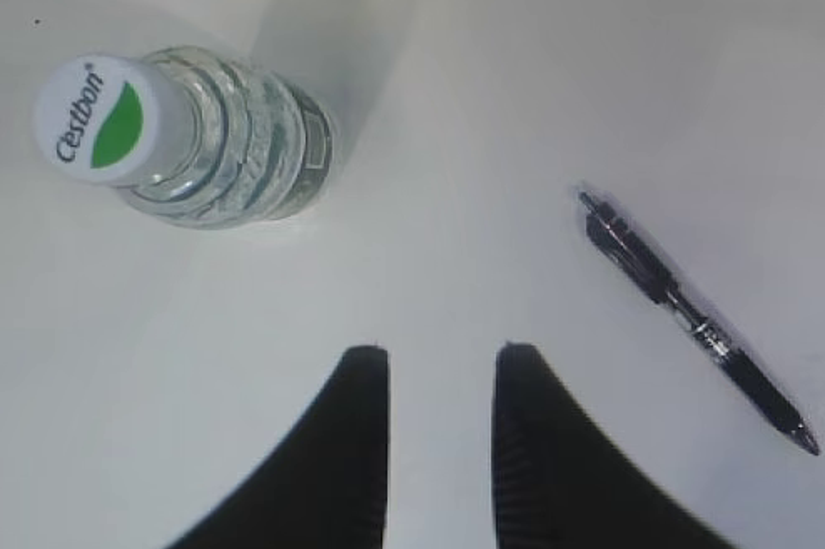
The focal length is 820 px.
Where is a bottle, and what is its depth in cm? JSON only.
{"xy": [202, 141], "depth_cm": 21.8}
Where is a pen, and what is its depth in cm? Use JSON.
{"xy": [612, 234], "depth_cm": 35.6}
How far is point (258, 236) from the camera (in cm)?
37.4
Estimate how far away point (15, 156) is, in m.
0.383
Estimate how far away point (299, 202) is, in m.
0.326
